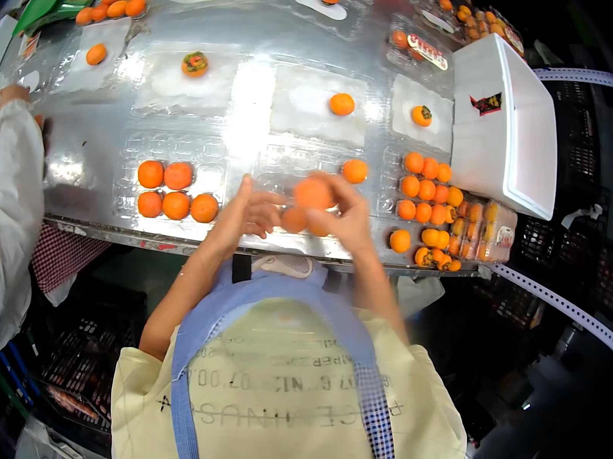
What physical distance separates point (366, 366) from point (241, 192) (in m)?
0.250

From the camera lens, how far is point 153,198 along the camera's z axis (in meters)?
0.347

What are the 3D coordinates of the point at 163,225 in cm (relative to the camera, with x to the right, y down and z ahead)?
(-27.0, -0.8, 39.1)

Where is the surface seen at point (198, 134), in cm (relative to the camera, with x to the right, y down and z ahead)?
(-19.4, -17.4, 37.1)

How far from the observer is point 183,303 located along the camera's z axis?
0.935 feet

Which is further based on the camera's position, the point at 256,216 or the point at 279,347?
the point at 256,216

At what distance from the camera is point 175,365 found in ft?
0.567

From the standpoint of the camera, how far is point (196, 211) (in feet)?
1.197

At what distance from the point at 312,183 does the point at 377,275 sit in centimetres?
16.4

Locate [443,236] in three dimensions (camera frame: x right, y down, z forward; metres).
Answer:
(0.363, 0.020, 0.548)

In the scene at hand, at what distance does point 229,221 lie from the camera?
0.286 m

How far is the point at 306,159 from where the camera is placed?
44.0 centimetres

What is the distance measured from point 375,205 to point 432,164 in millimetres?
175

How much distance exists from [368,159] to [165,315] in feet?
1.559

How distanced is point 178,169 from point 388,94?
46.5 cm

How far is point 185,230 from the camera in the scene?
1.333 ft

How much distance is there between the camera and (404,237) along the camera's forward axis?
50.8 cm

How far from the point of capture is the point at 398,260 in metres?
0.550

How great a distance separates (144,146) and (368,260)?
1.408 ft
